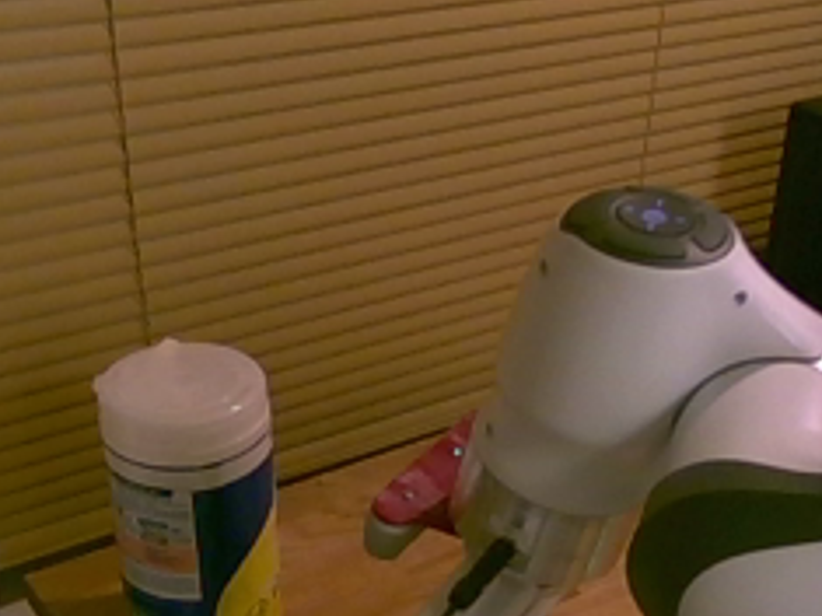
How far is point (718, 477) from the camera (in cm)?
52.1
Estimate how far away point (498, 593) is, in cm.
63.4
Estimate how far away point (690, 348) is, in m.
0.57
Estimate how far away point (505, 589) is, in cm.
63.7
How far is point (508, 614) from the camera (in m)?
0.63
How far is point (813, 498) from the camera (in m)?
0.50
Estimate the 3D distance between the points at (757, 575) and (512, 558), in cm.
15.9
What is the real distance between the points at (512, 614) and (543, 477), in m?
0.07
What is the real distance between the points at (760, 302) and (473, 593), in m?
0.17
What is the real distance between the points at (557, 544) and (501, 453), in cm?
4.9
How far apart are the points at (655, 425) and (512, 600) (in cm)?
10.9
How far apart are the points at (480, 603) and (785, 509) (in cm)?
17.6
